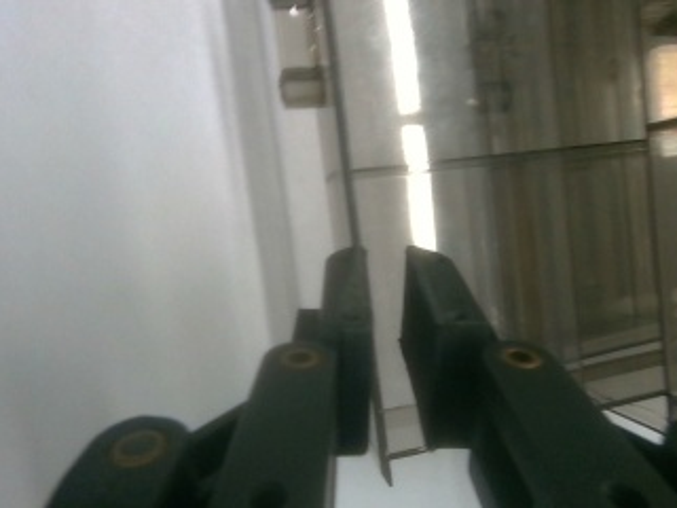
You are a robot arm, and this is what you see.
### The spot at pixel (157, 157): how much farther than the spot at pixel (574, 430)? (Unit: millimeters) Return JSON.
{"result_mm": 101}

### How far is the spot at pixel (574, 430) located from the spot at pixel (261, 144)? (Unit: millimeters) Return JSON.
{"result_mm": 136}

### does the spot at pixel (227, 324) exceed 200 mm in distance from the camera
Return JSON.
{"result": false}

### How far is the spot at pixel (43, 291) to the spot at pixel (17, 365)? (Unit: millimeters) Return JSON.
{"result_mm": 25}

